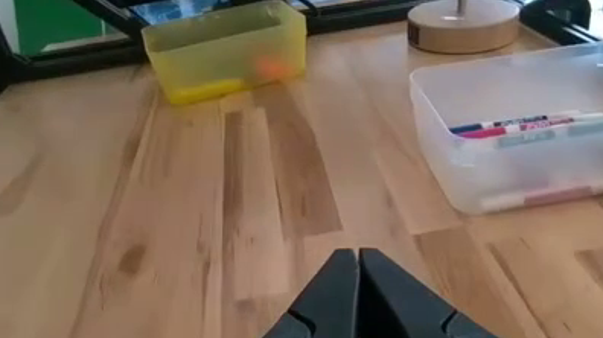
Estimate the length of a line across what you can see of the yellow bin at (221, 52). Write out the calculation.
Physical span ~ 17.4 cm
Edge pixels: (155, 68), (304, 33)
Apparent span = sqrt((304 - 155)**2 + (68 - 33)**2) = 153 px
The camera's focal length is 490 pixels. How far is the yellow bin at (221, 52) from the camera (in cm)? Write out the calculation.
Depth = focal length * physical span / apparent span = 490 * 17.4 / 153 = 55.7 cm
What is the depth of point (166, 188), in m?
0.427
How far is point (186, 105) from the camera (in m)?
0.569
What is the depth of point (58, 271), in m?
0.351
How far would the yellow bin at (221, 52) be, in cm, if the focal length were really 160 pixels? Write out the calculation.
Depth = focal length * physical span / apparent span = 160 * 17.4 / 153 = 18.2 cm
